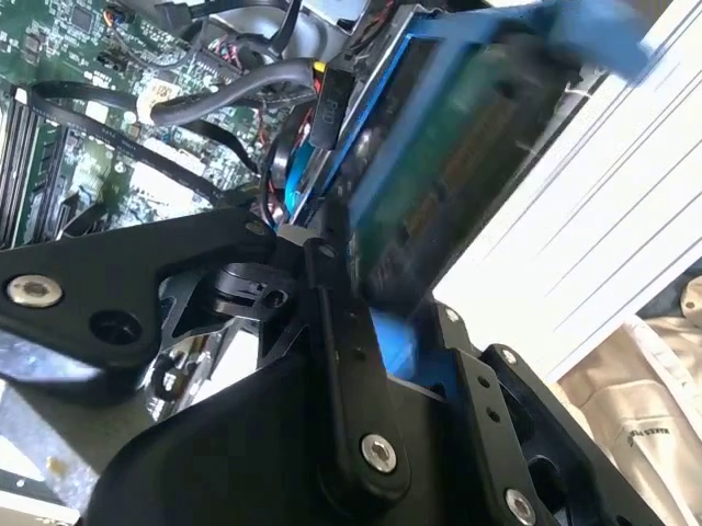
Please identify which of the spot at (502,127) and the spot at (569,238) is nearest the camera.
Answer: spot at (502,127)
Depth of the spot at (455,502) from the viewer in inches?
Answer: 2.8
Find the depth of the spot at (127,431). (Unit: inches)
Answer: 2.4
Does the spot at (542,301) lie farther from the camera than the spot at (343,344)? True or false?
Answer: true
